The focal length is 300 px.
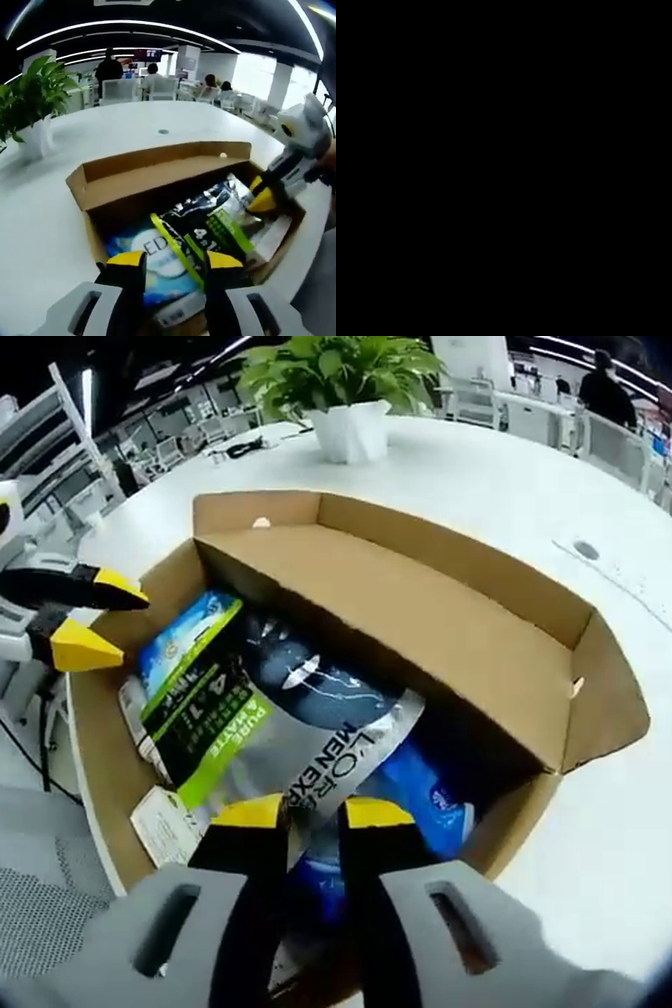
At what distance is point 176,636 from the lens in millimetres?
230

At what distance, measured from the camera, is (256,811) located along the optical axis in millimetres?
93

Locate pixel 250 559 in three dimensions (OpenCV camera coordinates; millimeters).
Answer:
(-55, -74, 178)

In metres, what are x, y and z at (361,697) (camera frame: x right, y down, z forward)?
(0.012, 0.012, 0.134)

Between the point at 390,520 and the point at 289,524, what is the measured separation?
0.110 metres

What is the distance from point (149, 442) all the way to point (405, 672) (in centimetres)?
703.6

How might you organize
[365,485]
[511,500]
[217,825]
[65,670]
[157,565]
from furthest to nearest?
[365,485]
[511,500]
[157,565]
[65,670]
[217,825]

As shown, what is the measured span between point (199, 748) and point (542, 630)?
0.830ft

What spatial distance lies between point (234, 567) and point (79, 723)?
0.502ft

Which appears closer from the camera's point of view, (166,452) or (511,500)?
(511,500)

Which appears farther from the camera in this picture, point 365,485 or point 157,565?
point 365,485

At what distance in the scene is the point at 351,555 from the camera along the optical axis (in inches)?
8.94

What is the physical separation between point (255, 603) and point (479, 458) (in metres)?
0.563

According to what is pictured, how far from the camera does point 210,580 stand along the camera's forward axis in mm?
251

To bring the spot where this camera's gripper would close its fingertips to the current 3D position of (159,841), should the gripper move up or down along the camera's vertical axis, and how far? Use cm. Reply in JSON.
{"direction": "down", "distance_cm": 3.2}

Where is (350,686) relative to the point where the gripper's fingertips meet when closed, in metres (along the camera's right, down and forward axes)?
(0.006, -0.046, 0.011)

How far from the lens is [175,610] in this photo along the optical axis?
0.240 meters

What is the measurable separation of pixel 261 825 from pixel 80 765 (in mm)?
123

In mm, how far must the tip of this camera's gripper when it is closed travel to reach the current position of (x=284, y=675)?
66

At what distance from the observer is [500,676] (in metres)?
0.117

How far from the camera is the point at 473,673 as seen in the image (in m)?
0.114

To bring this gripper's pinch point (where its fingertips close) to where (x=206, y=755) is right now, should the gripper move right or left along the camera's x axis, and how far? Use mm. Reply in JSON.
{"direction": "left", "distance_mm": 70}

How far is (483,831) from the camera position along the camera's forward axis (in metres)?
0.094

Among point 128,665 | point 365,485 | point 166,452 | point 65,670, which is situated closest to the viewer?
point 65,670

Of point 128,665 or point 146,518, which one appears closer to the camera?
point 128,665

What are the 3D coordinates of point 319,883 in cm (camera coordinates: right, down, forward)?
(-0.5, 8.4, 9.5)

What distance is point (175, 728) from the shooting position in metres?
0.165
